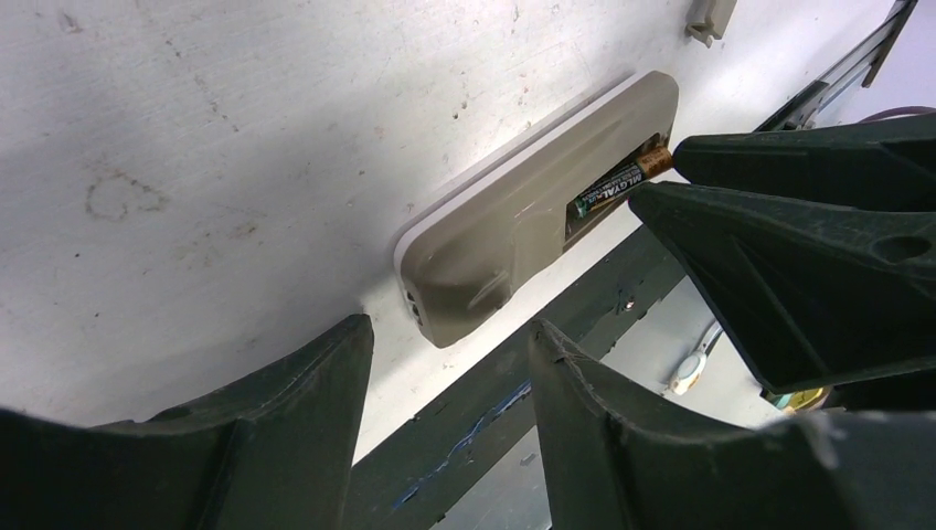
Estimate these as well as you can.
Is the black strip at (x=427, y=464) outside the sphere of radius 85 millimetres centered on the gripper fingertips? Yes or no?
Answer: Yes
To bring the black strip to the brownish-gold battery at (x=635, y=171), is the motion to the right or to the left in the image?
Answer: right
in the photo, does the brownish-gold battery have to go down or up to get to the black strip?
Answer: down
